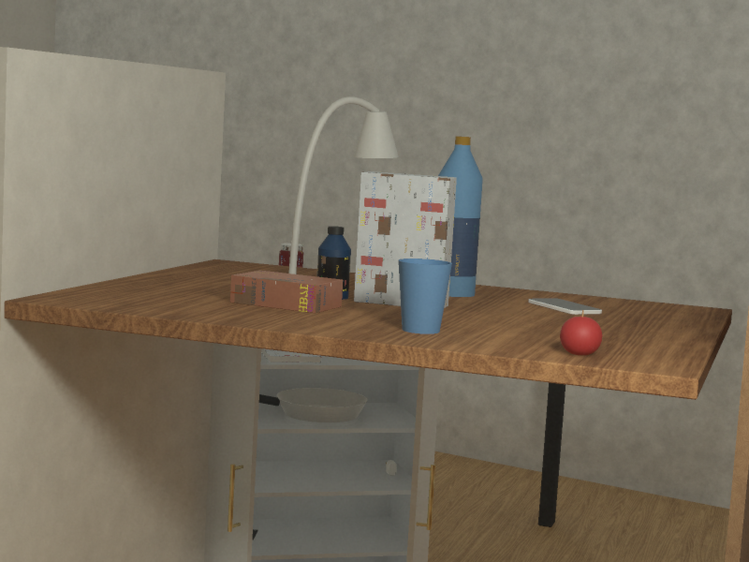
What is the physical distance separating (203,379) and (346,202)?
2.405 meters

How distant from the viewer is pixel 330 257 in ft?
8.099

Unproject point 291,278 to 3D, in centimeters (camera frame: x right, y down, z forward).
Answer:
(-14.6, -0.4, 235.5)

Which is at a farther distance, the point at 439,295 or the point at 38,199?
the point at 38,199

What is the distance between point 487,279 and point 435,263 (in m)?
2.886

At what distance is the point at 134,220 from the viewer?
2637mm

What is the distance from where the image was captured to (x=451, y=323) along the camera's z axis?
7.452 ft

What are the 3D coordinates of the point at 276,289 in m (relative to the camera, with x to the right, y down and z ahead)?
(-0.170, 0.015, 2.322)

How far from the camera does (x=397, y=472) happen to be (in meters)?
3.609

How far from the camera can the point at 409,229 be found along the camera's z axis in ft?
7.947

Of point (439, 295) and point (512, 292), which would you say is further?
point (512, 292)

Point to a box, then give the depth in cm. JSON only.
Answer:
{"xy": [286, 291], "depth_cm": 231.4}

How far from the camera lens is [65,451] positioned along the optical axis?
2.466 metres

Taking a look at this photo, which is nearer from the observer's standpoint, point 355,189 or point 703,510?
point 703,510

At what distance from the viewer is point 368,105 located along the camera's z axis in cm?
265.8

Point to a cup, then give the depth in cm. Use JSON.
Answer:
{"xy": [423, 293], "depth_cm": 212.9}

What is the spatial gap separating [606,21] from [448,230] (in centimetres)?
256.4

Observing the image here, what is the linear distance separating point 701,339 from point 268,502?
171.4 cm

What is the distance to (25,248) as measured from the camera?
7.473 ft
